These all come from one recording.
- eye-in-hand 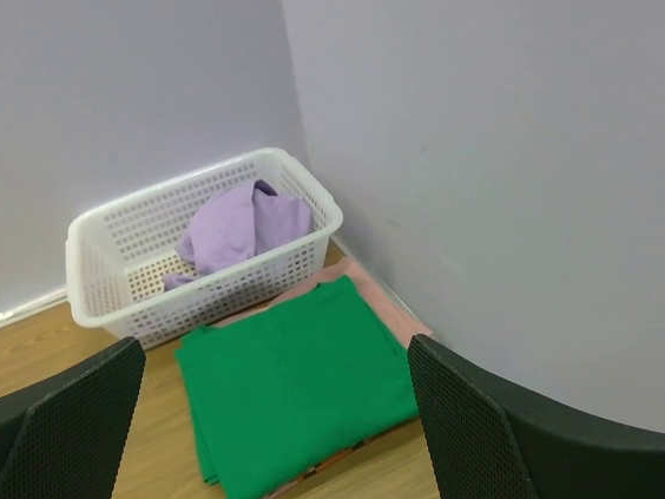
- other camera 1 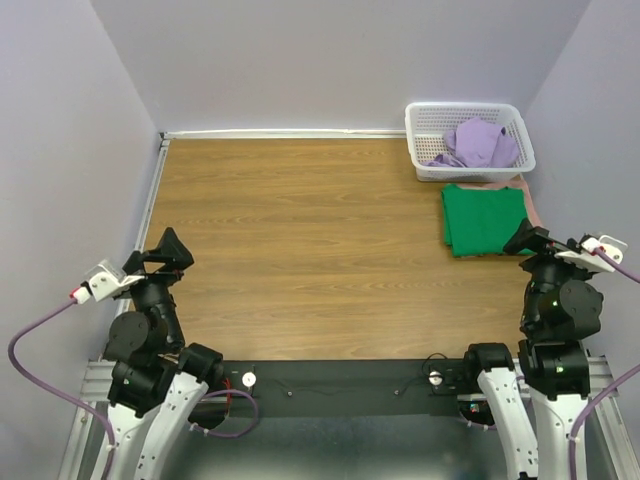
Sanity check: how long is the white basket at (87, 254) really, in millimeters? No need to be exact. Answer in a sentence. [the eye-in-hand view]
My estimate is 357mm.

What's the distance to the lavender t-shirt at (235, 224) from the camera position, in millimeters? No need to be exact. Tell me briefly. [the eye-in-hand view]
About 654mm from the camera.

